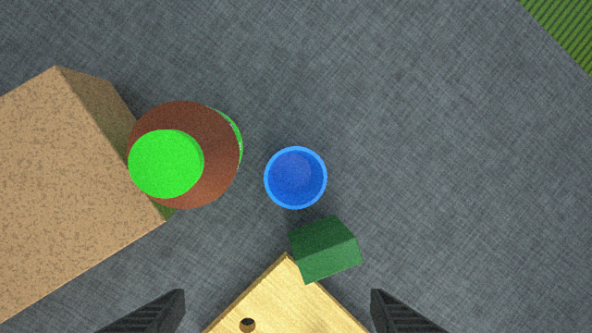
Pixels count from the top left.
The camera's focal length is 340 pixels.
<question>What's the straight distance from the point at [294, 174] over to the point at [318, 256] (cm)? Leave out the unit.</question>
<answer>8</answer>
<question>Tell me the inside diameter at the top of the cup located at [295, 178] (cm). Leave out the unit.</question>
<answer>4</answer>
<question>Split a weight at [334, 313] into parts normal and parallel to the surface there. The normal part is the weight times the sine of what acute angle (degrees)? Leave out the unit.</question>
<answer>90</answer>
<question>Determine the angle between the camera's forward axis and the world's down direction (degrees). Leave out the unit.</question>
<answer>10</answer>
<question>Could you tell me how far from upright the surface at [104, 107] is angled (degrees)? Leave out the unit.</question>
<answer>0</answer>
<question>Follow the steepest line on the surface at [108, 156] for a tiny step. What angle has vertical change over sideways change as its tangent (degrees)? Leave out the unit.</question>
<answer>0</answer>
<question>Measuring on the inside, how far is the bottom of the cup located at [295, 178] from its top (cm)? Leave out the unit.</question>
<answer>3</answer>
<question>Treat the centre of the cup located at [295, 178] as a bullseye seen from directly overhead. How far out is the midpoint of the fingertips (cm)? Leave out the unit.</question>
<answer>4</answer>
